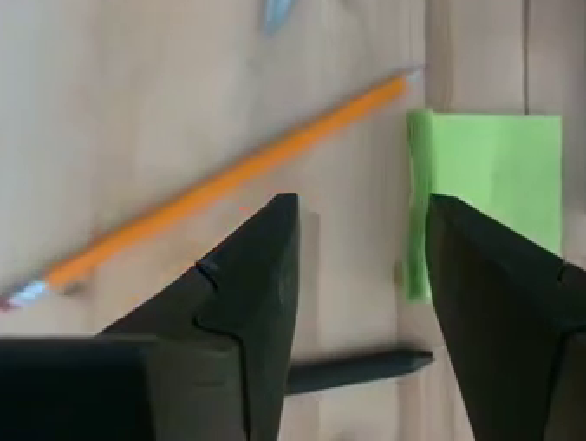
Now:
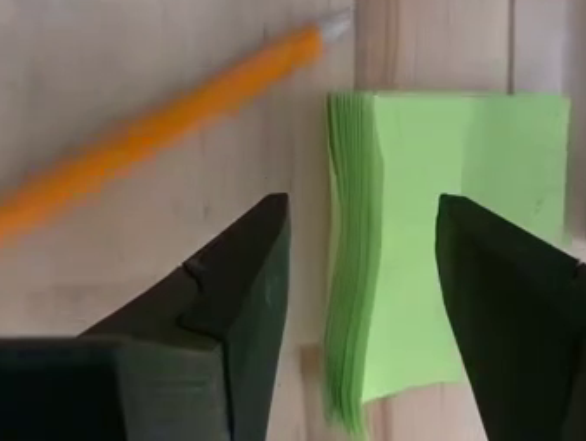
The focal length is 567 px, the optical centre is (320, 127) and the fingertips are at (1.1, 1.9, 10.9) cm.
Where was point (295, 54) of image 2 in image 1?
[390, 90]
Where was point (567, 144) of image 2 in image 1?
[562, 146]
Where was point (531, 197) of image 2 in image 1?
[541, 178]
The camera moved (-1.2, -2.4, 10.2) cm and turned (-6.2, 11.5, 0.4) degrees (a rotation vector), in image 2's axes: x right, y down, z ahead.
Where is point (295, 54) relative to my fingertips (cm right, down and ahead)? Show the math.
In image 1: (390, 90)
Lens distortion: small
Without the rotation = (390, 90) rotated by (6.2, -11.5, -0.4) degrees = (275, 28)
Shift in y = 28 − 54 = -26 px
Pixels from centre = 28 − 127 = -99 px
Depth = (focal length × move down − pixels from centre × move ahead) ÷ shift = (567 × (-2.4) − (-99) × 10.2) ÷ (-26) = (-1360.8 − (-1009.8)) ÷ (-26) = -351 ÷ (-26) = 13.5 cm
Right of the camera = (x − centre x) × depth ÷ focal length = (295 − 320) × 13.5 ÷ 567 = -0.6 cm
Down from the camera = (y − centre y) × depth ÷ focal length = (54 − 127) × 13.5 ÷ 567 = -1.7 cm
From the fingertips = (right, down, depth) − fingertips = (-0.6, -1.7, 13.5) − (1.1, 1.9, 10.9) = (-1.7, -3.6, 2.6) cm
Between the fingers? no
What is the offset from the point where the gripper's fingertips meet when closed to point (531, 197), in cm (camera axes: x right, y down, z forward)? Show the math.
In image 1: (541, 178)
Lens distortion: small
Without the rotation = (541, 178) rotated by (6.2, -11.5, -0.4) degrees = (417, 114)
Shift in x = 417 − 531 = -114 px
Pixels from centre = 417 − 320 = 97 px
Depth = (focal length × move right − pixels from centre × move ahead) ÷ shift = (567 × (-1.2) − 97 × 10.2) ÷ (-114) = (-680.4 − 989.4) ÷ (-114) = -1669.8 ÷ (-114) = 14.6 cm
Right of the camera = (x − centre x) × depth ÷ focal length = (531 − 320) × 14.6 ÷ 567 = 5.4 cm
Down from the camera = (y − centre y) × depth ÷ focal length = (197 − 127) × 14.6 ÷ 567 = 1.8 cm
From the fingertips = (right, down, depth) − fingertips = (5.4, 1.8, 14.6) − (1.1, 1.9, 10.9) = (4.3, -0.1, 3.7) cm
Between the fingers? no
